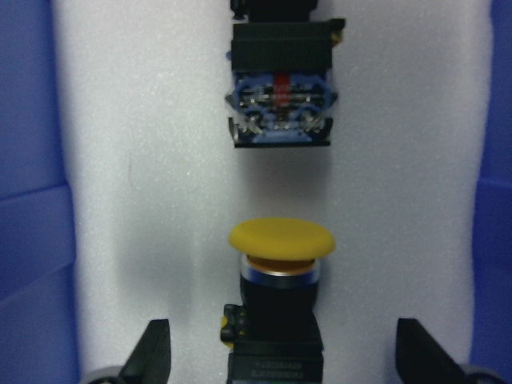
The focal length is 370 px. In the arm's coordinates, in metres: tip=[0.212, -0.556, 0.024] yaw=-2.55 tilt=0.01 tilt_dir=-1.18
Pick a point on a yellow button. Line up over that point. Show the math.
Yellow button: pixel (283, 239)
Going straight down, the gripper lands at: (286, 326)
Offset right in the image: about -0.002 m
Offset up in the image: about 0.042 m
Image right, in the arm's axes = (cos(yaw), sin(yaw)) = (cos(-2.55), sin(-2.55)) = (-0.830, -0.558)
Image up, in the arm's axes = (-sin(yaw), cos(yaw)) = (0.558, -0.830)
Move = offset right * image right + offset up * image up = -0.002 * (-0.830, -0.558) + 0.042 * (0.558, -0.830) = (0.025, -0.034) m
Goal = tip + move = (0.212, -0.556) + (0.025, -0.034) = (0.237, -0.590) m
Distance to move = sqrt(0.025^2 + (-0.034)^2) = 0.042 m
Lined up before moving (within 0.02 m)? 0.042 >= 0.02, so no
